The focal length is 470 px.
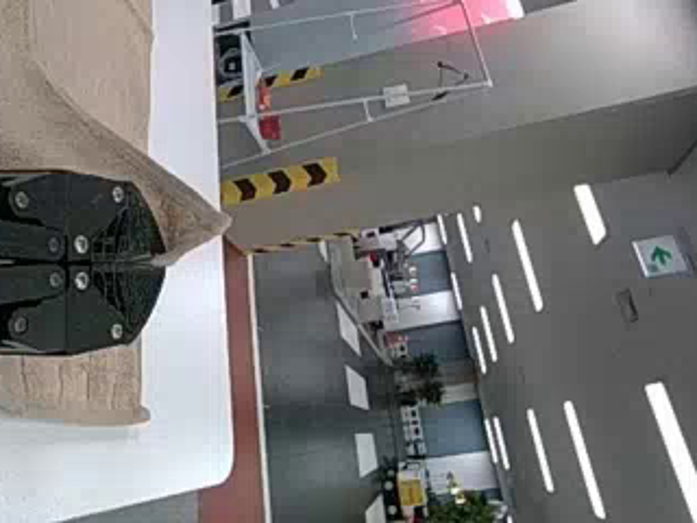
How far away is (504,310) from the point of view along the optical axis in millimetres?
8472

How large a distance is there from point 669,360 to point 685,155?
1.44m

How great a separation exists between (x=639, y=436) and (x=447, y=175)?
306.0 cm

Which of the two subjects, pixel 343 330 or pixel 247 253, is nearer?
pixel 247 253

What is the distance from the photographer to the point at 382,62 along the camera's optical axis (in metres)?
2.55

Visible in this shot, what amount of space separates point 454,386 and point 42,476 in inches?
600.35

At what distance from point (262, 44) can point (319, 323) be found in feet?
10.95

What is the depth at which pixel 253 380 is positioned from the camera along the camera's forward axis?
3.02 m

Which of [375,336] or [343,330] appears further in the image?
[375,336]

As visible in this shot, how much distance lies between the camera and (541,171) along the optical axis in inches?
105.53

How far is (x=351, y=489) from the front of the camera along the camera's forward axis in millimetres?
5430

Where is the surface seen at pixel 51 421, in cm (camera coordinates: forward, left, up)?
(27.7, 18.1, -9.8)

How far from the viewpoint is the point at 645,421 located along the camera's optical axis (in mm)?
3885

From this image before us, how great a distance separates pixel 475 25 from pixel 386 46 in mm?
495

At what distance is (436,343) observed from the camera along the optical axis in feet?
49.23

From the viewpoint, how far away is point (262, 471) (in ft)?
9.39

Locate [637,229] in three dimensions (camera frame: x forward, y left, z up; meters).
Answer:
(3.419, -2.025, 0.223)

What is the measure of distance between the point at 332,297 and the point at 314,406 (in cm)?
233.9

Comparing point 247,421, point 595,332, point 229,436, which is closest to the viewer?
point 229,436

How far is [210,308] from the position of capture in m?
0.53

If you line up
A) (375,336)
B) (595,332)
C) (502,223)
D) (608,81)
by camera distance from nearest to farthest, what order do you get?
(608,81) → (595,332) → (502,223) → (375,336)

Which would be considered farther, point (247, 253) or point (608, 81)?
point (247, 253)

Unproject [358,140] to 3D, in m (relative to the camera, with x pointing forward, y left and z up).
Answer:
(2.388, -0.046, 0.609)
